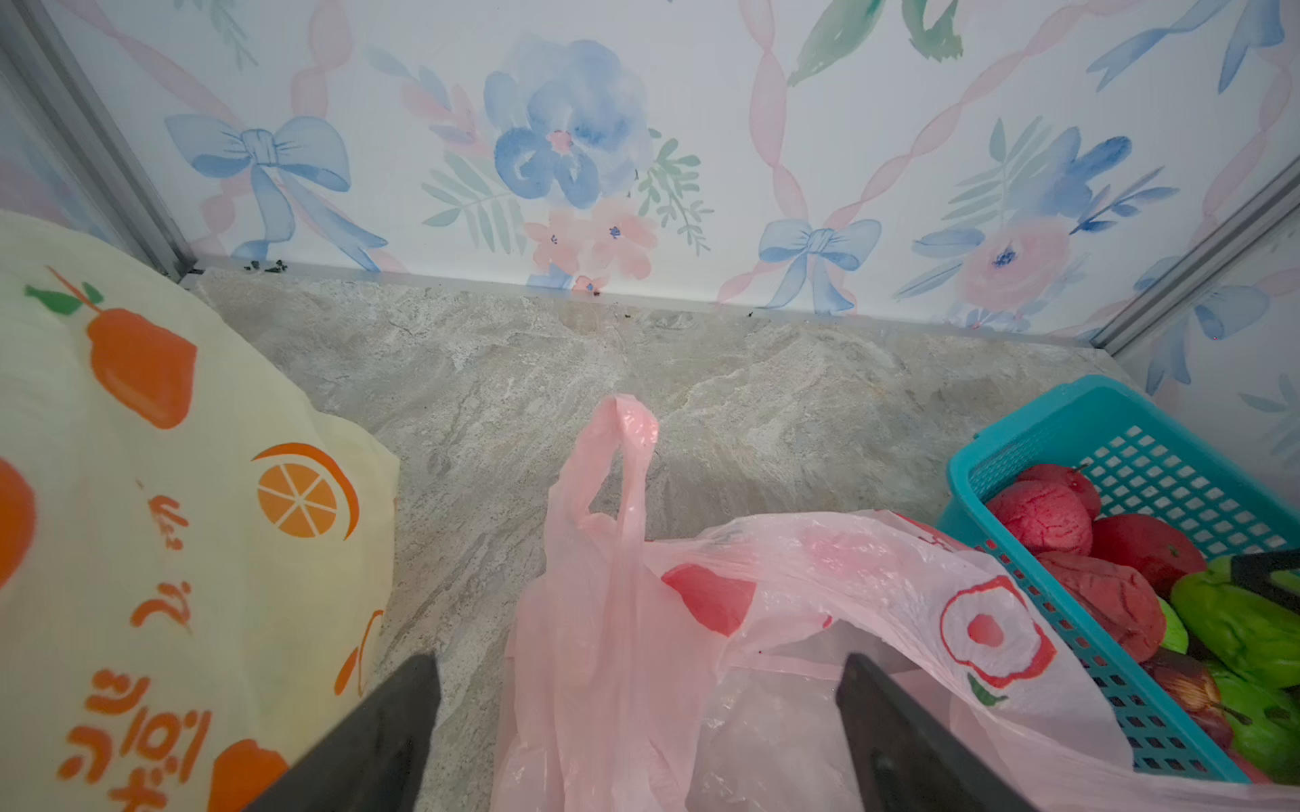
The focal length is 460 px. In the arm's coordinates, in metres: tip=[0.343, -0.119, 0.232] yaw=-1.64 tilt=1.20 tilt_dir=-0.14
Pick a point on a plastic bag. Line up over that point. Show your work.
Plastic bag: pixel (246, 664)
Where the gripper would land: (575, 776)
Error right in the image ≈ -0.124 m
Error up in the image ≈ 0.018 m
Image right, in the arm's axes = (cos(yaw), sin(yaw)) = (cos(-1.64), sin(-1.64)) = (-0.069, -0.998)
Image up, in the arm's axes = (-sin(yaw), cos(yaw)) = (0.998, -0.069)
Move = error right × image right + error up × image up = -0.124 × (-0.069, -0.998) + 0.018 × (0.998, -0.069) = (0.027, 0.123) m
Target = tip + move = (0.343, -0.119) + (0.027, 0.123) = (0.370, 0.004) m
Length of the move = √(0.027² + 0.123²) = 0.126 m
Lined up to begin with (within 0.02 m)? 0.126 ≥ 0.02, so no
